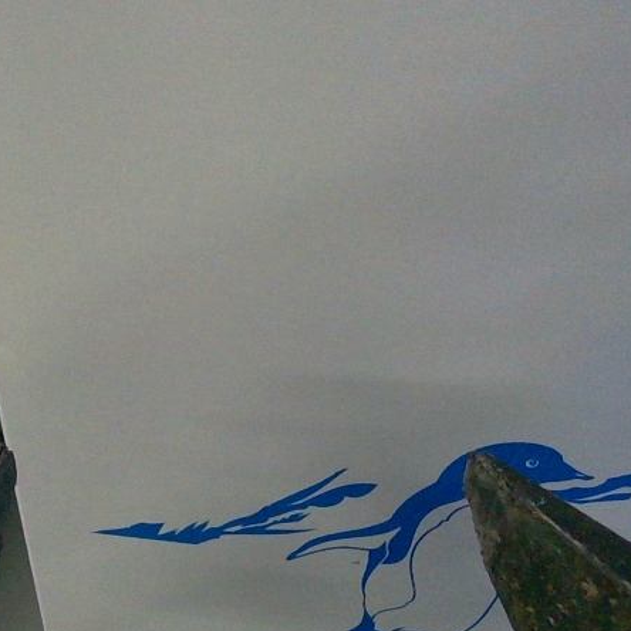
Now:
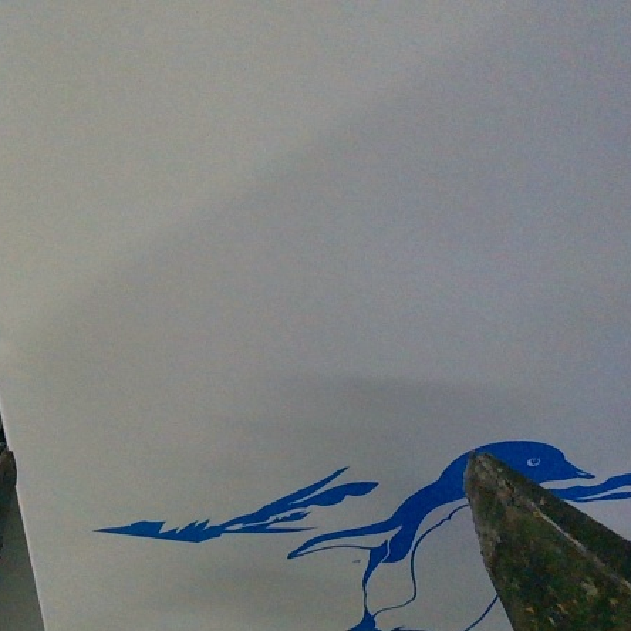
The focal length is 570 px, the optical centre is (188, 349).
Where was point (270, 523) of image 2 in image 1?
[269, 525]
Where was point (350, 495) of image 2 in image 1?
[349, 496]
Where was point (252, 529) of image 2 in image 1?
[251, 530]
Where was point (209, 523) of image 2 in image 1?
[208, 525]
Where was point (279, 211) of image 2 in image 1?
[278, 213]
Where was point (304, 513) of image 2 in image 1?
[303, 515]
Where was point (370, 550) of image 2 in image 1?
[369, 552]
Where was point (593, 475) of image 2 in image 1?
[591, 476]
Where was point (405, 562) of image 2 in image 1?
[404, 563]
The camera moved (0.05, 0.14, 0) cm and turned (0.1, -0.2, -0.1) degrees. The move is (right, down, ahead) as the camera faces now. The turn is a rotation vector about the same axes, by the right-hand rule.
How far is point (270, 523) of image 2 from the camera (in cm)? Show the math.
Match in image 1: (269, 525)
Lens distortion: small
Corrected for the turn = (269, 525) rotated by (-0.1, 0.2, 0.1) degrees = (271, 526)
Disparity in y = 526 − 523 = 3 px, too small to triangulate
Depth by eye ≈ 22.8 cm
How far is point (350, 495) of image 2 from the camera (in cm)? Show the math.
Match in image 1: (349, 496)
Lens distortion: small
Corrected for the turn = (349, 496) rotated by (-0.1, 0.2, 0.1) degrees = (351, 497)
Disparity in y = 497 − 495 = 2 px, too small to triangulate
Depth by eye ≈ 21.6 cm
